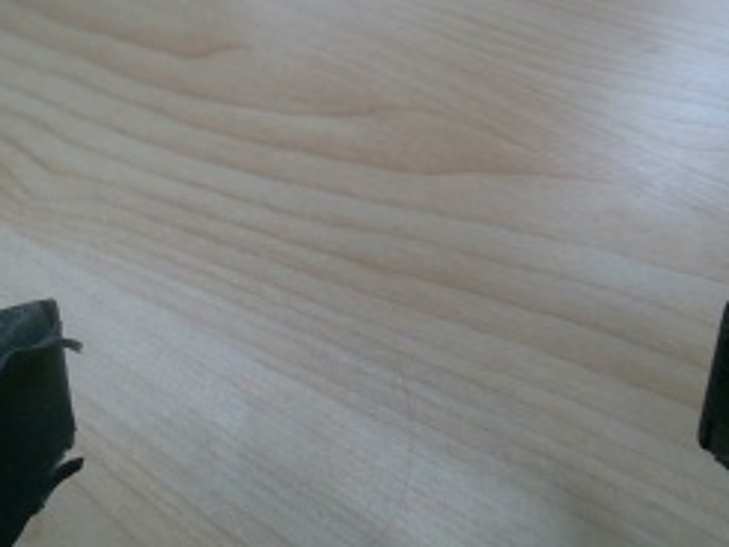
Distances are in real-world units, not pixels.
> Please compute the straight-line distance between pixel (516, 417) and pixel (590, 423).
Best guess: 0.6 in.
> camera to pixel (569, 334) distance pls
Roughly 5.4 in.
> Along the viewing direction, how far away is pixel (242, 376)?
Maybe 5.0 in.
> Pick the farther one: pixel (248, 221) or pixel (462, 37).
That's pixel (462, 37).
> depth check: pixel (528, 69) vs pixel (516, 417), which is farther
Pixel (528, 69), by depth.
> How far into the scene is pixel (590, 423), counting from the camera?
Roughly 4.9 in from the viewpoint.
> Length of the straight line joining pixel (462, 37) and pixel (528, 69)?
Roughly 0.9 in in a straight line.
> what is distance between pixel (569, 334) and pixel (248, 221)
Somewhere around 3.0 in.
